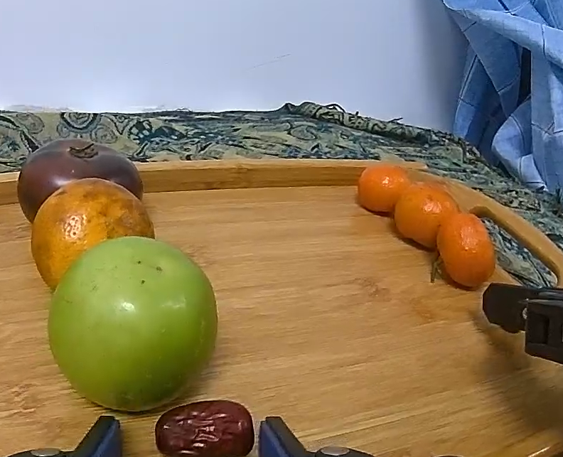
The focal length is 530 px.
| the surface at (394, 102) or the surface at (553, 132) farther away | the surface at (394, 102) |
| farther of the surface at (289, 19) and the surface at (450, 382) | the surface at (289, 19) |
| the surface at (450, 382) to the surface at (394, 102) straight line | 25.6 inches |
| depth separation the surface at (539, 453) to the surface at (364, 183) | 7.2 inches |
